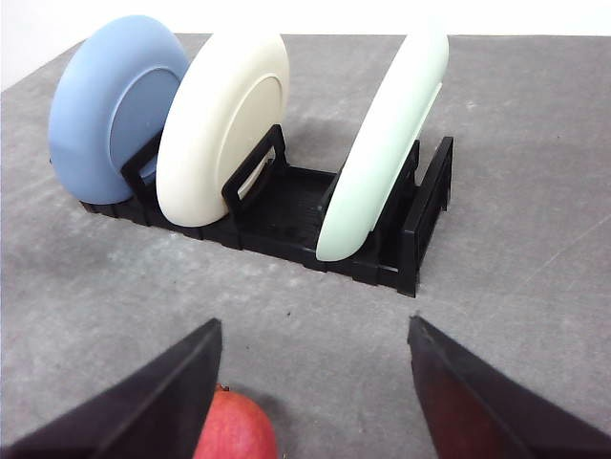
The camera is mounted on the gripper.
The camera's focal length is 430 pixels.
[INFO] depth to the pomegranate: 24.4 cm
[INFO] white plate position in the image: [224, 129]
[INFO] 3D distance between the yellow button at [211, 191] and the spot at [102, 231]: not in this picture
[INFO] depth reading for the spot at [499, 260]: 36.8 cm
